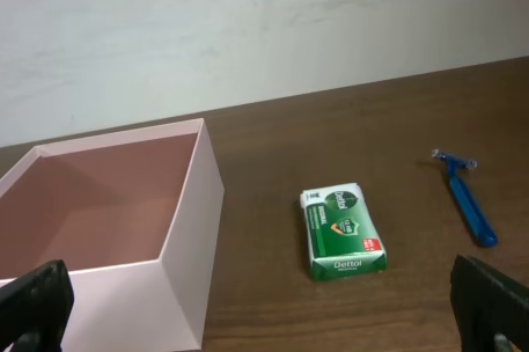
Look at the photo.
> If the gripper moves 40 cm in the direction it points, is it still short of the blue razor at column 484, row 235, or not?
Nope.
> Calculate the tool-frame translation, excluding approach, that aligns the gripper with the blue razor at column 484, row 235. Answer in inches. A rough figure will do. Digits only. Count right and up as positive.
[7, -5]
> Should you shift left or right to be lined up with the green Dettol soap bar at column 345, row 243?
right
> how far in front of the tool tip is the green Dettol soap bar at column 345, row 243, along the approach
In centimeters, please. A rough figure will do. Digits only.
16
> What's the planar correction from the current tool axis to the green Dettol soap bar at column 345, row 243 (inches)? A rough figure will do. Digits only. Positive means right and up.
[3, -5]
